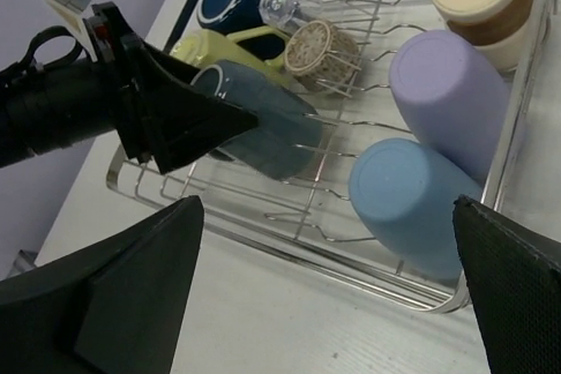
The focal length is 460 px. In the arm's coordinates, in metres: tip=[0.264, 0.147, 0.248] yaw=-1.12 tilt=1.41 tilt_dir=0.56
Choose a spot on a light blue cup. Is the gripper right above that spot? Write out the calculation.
Light blue cup: pixel (406, 187)
Where the gripper would land: (513, 294)
Error right in the image ≈ -0.014 m
Error up in the image ≈ 0.038 m
Image right, in the arm's axes = (cos(yaw), sin(yaw)) = (cos(-1.12), sin(-1.12)) = (0.436, -0.900)
Image up, in the arm's axes = (-sin(yaw), cos(yaw)) = (0.900, 0.436)
Move = error right · image right + error up · image up = -0.014 · (0.436, -0.900) + 0.038 · (0.900, 0.436) = (0.028, 0.029) m
New position = tip + move = (0.264, 0.147) + (0.028, 0.029) = (0.292, 0.176) m
Length of the move = √(0.028² + 0.029²) = 0.040 m
Lined up (within 0.02 m)? 0.040 ≥ 0.02, so no
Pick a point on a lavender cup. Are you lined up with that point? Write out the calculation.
Lavender cup: pixel (450, 94)
Where the gripper would land: (513, 294)
Error right in the image ≈ 0.015 m, ignoring height (the point only appears left of the landing spot because of the viewpoint)
Error up in the image ≈ 0.089 m
Image right, in the arm's axes = (cos(yaw), sin(yaw)) = (cos(-1.12), sin(-1.12)) = (0.436, -0.900)
Image up, in the arm's axes = (-sin(yaw), cos(yaw)) = (0.900, 0.436)
Move = error right · image right + error up · image up = 0.015 · (0.436, -0.900) + 0.089 · (0.900, 0.436) = (0.087, 0.025) m
New position = tip + move = (0.264, 0.147) + (0.087, 0.025) = (0.351, 0.172) m
Length of the move = √(0.087² + 0.025²) = 0.091 m
Lined up (within 0.02 m)? 0.091 ≥ 0.02, so no
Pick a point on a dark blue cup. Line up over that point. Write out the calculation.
Dark blue cup: pixel (226, 8)
Where the gripper would land: (513, 294)
Error right in the image ≈ -0.207 m
Error up in the image ≈ 0.289 m
Image right, in the arm's axes = (cos(yaw), sin(yaw)) = (cos(-1.12), sin(-1.12)) = (0.436, -0.900)
Image up, in the arm's axes = (-sin(yaw), cos(yaw)) = (0.900, 0.436)
Move = error right · image right + error up · image up = -0.207 · (0.436, -0.900) + 0.289 · (0.900, 0.436) = (0.170, 0.312) m
New position = tip + move = (0.264, 0.147) + (0.170, 0.312) = (0.434, 0.459) m
Length of the move = √(0.170² + 0.312²) = 0.355 m
Already lined up (within 0.02 m)? 0.355 ≥ 0.02, so no
